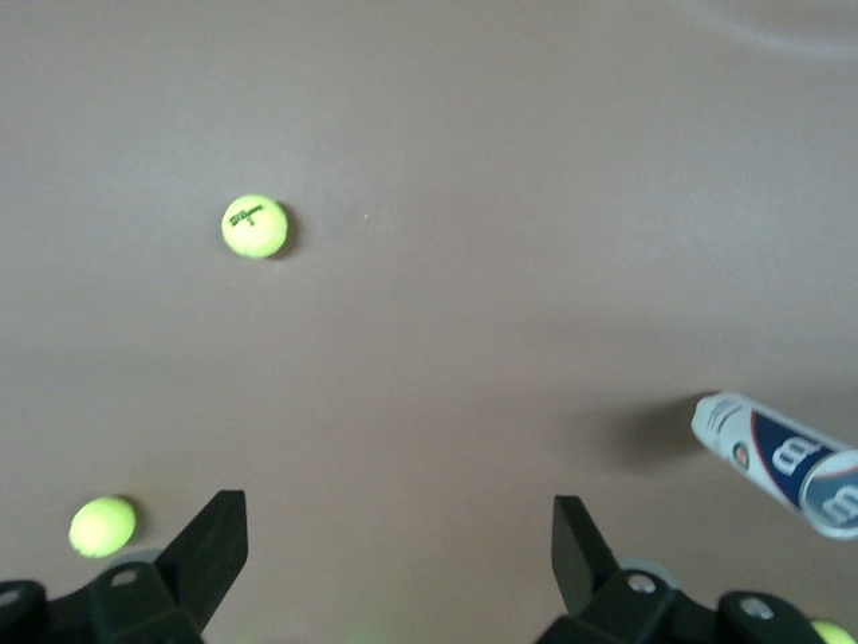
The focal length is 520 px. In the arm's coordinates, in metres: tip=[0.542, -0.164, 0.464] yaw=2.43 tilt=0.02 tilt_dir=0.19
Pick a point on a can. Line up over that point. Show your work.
Can: at (802, 466)
Spot straight below the gripper: (430, 338)
Offset right in the image ≈ 0.327 m
Offset up in the image ≈ -0.094 m
Image right, in the arm's axes = (cos(yaw), sin(yaw)) = (cos(2.43), sin(2.43)) = (-0.757, 0.653)
Image up, in the arm's axes = (-sin(yaw), cos(yaw)) = (-0.653, -0.757)
Move = offset right × image right + offset up × image up = 0.327 × (-0.757, 0.653) + (-0.094) × (-0.653, -0.757) = (-0.186, 0.285) m
Goal = tip + move = (0.542, -0.164) + (-0.186, 0.285) = (0.356, 0.121) m
Distance to move = √((-0.186)² + 0.285²) = 0.340 m
Lined up before moving (within 0.02 m)? 0.340 ≥ 0.02, so no
